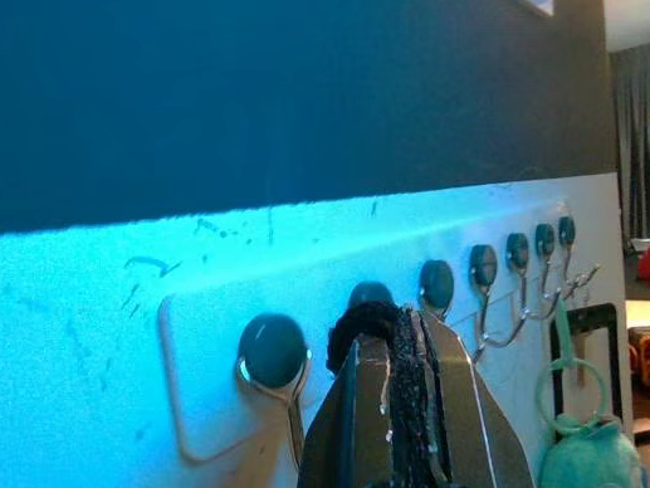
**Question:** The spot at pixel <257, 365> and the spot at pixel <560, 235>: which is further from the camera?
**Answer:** The spot at pixel <560, 235>.

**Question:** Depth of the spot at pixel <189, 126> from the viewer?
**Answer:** Roughly 12.0 cm.

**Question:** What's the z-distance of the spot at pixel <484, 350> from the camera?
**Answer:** Roughly 23.5 cm.

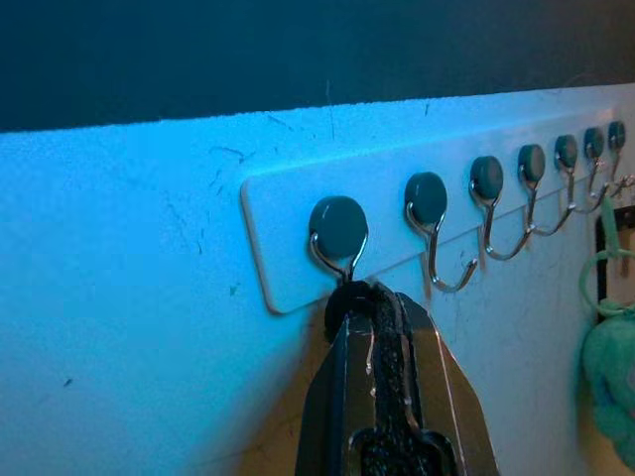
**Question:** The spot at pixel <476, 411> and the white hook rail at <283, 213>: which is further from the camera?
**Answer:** The white hook rail at <283, 213>.

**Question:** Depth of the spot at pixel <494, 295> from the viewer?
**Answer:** Roughly 18.8 cm.

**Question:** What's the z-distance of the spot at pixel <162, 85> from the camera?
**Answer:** Roughly 9.1 cm.

